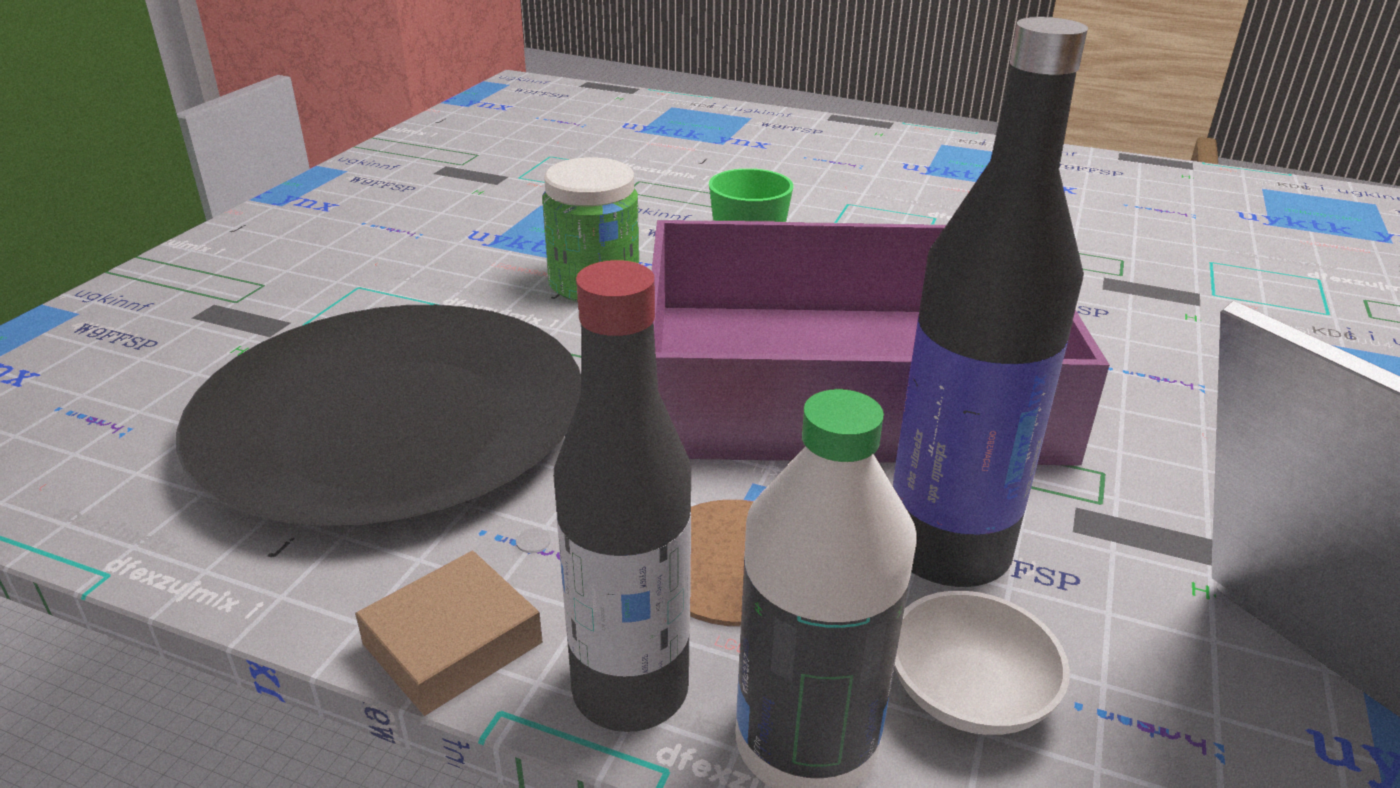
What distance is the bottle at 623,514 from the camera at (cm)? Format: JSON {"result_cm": 41.4}
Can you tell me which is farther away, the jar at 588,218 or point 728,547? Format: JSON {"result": "jar at 588,218"}
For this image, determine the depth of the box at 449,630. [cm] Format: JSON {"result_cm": 51.0}
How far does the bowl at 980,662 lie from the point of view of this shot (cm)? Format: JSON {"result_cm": 52.4}
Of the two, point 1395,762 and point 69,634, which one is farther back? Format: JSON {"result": "point 69,634"}
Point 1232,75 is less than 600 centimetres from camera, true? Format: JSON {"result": true}
